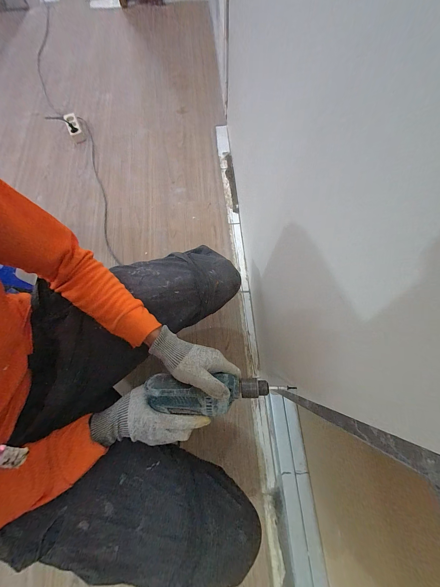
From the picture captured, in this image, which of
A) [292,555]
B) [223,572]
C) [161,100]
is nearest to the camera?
[223,572]

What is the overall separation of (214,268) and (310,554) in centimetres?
74.7

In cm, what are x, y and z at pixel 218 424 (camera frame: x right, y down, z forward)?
(-0.3, 40.3, 66.0)

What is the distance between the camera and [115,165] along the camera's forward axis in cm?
103.5

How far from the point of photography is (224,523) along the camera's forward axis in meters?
0.352

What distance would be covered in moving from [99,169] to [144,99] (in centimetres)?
65.2

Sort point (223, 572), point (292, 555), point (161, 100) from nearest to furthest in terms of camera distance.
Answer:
point (223, 572) → point (292, 555) → point (161, 100)

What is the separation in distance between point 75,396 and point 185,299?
0.928ft

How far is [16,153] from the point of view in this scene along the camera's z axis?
1046 millimetres

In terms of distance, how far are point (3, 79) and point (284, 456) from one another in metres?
2.140

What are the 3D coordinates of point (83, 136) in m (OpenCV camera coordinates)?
(-0.663, -0.767, 1.045)

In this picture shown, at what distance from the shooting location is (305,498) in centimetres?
55.9

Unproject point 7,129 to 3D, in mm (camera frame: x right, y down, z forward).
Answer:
(-1057, -817, 1068)

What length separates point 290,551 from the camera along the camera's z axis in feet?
1.807

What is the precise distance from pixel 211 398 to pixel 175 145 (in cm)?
114.8

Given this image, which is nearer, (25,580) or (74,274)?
(74,274)

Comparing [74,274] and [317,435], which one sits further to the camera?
[317,435]

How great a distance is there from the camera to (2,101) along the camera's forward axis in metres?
1.110

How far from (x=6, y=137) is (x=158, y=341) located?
1434 millimetres

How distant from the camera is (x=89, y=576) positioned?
1.020ft

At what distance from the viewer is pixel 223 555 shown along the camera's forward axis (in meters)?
0.337

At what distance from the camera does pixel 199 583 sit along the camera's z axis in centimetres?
32.4

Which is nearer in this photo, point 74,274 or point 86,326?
point 74,274
